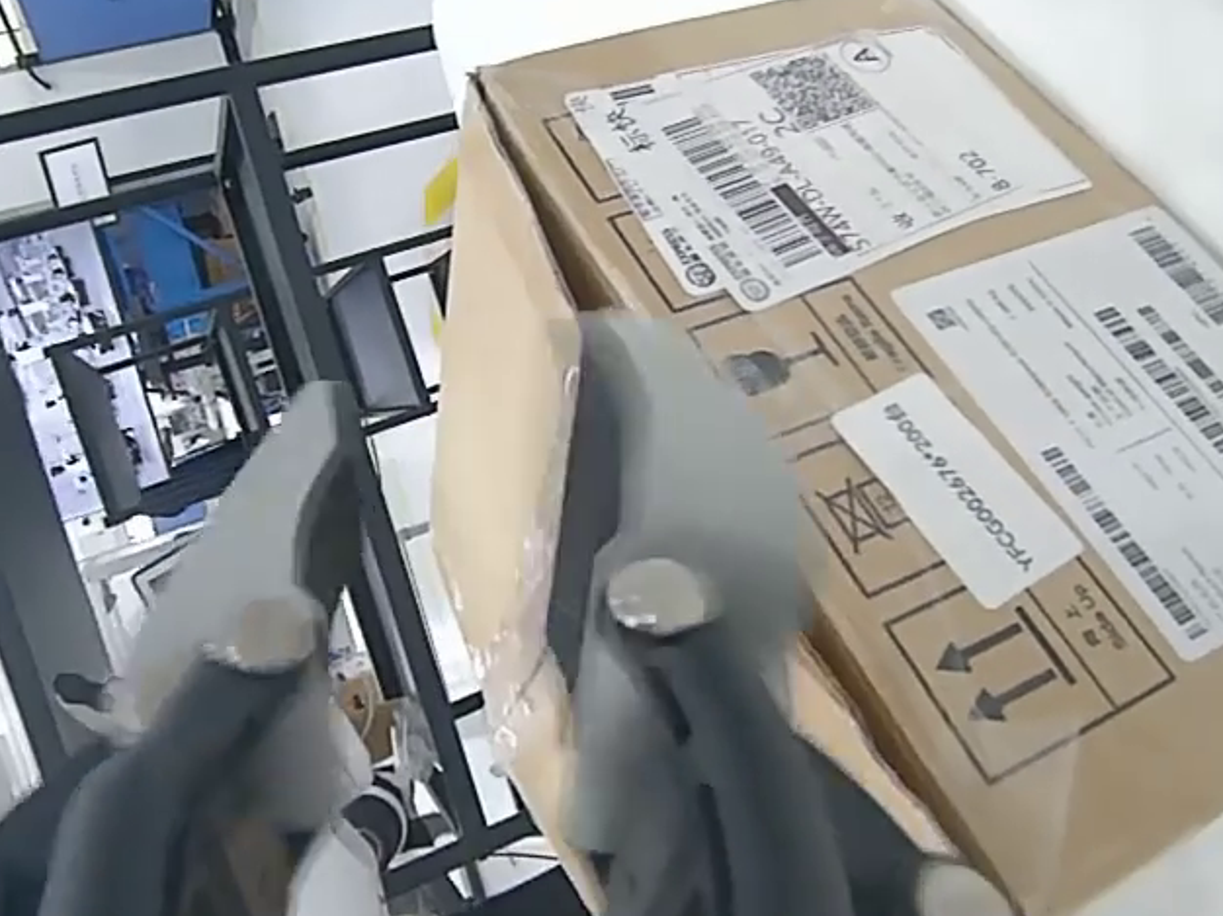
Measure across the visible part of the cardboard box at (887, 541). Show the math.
True size ≈ 22.7 cm
Edges: (467, 106), (1176, 841)
Apparent size = √((1176 − 467)² + (841 − 106)²) = 1021 px
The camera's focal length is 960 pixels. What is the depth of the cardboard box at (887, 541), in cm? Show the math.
Distance = focal length × true size / apparent size = 960 × 22.7 / 1021 = 21.3 cm
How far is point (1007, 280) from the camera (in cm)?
23.7
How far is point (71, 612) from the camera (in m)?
0.993
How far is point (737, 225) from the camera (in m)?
0.239
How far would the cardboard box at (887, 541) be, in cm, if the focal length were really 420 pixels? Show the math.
Distance = focal length × true size / apparent size = 420 × 22.7 / 1021 = 9.3 cm
